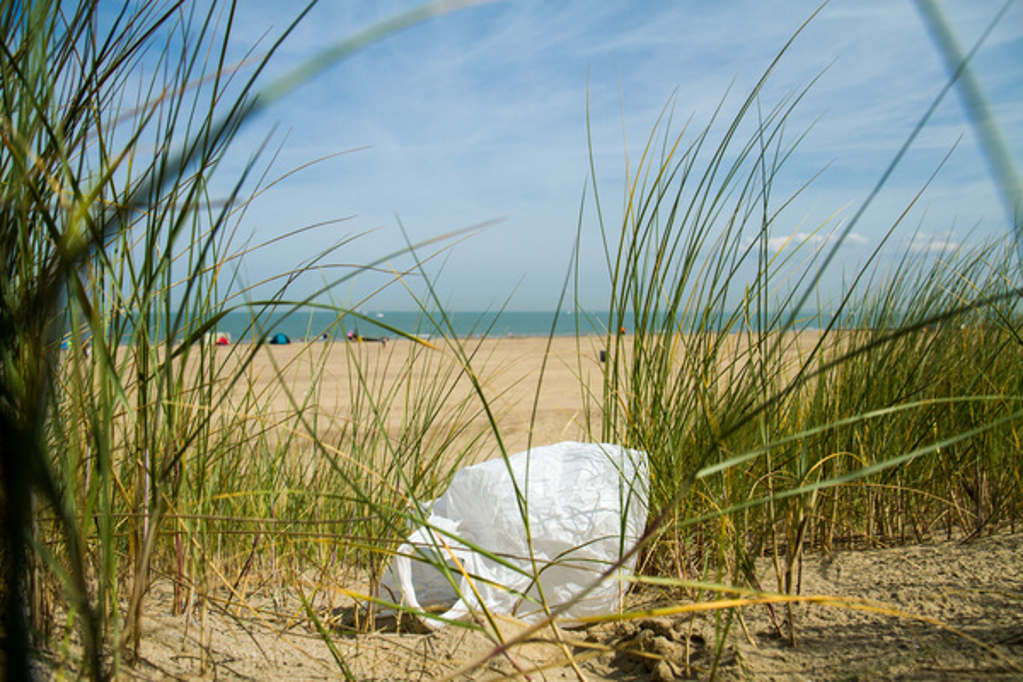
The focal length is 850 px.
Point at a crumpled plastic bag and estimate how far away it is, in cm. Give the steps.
Position in the image: (497, 536)
Endpoints: (381, 590), (647, 488)
Size in pixels = √((647 - 381)² + (590 - 488)²) = 285 px
True size ≈ 37.0 cm
Depth = focal length × true size / size in pixels = 850 × 37.0 / 285 = 110.4 cm
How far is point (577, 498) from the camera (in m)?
1.128
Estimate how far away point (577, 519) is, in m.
1.116
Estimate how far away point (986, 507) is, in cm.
114.7
